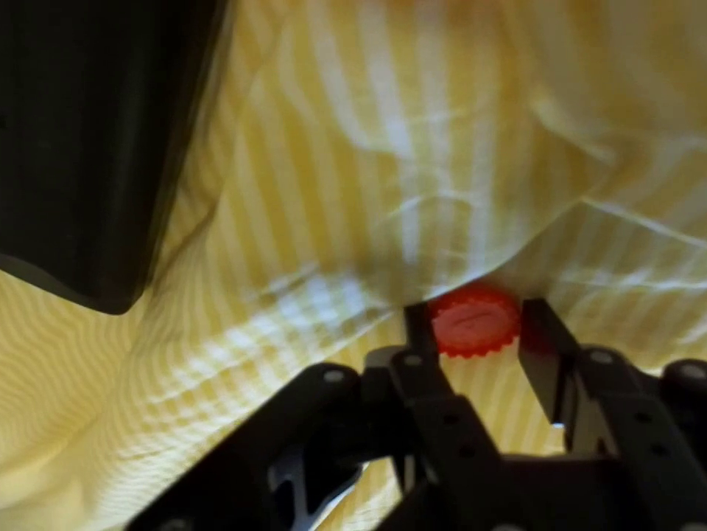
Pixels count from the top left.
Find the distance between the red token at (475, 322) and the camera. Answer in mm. 158
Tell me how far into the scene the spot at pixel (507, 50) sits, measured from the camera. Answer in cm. 8
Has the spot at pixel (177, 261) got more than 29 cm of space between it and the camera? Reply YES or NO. NO.
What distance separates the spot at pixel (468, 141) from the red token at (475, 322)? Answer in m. 0.08
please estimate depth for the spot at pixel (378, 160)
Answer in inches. 4
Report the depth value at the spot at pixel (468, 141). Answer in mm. 88
